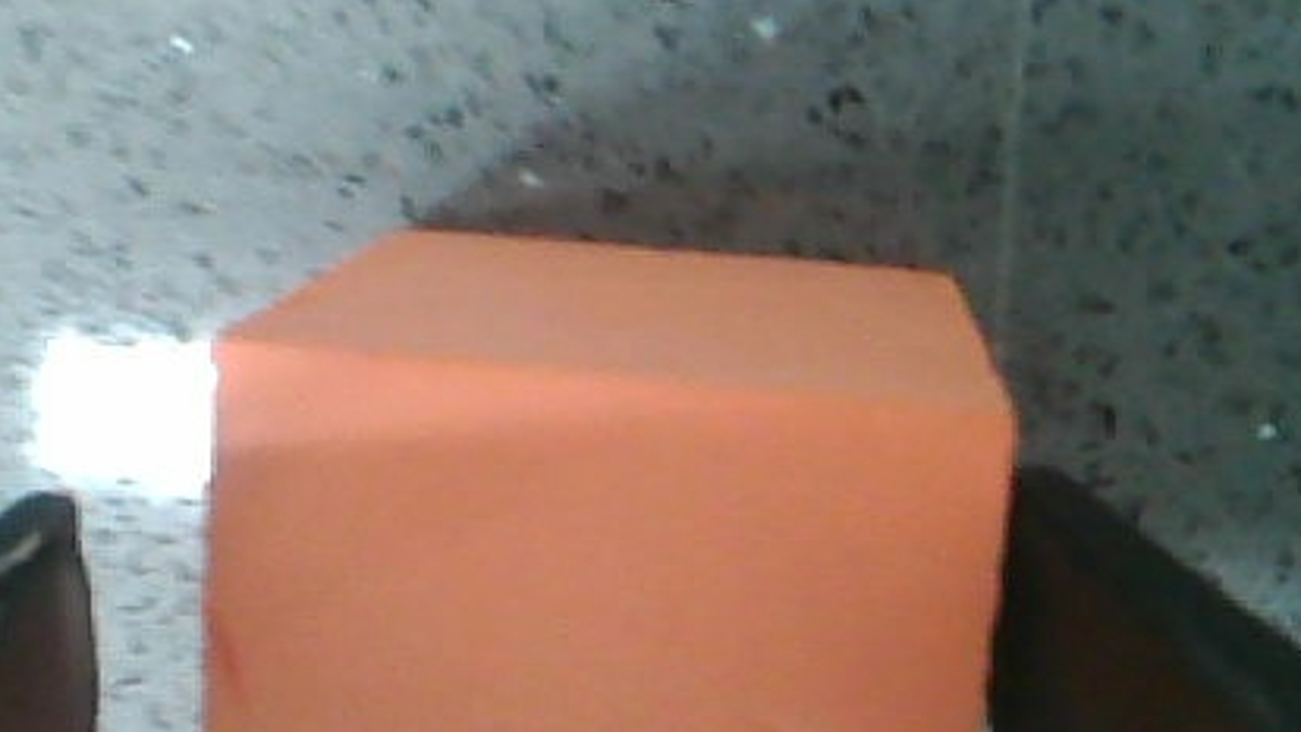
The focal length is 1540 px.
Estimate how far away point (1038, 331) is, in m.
0.167
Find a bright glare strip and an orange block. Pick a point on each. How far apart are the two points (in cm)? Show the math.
Bright glare strip: pixel (120, 400), depth ≈ 18.6 cm
Orange block: pixel (601, 541), depth ≈ 11.4 cm
Offset across the image ≈ 5.4 cm
Depth offset = 18.6 - 11.4 = 7.2 cm
Total distance = sqrt(offset across the image^2 + depth offset^2) = sqrt(5.4^2 + 7.2^2) = 9.0 cm
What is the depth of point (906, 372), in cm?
11.9
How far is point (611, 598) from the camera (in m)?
0.115
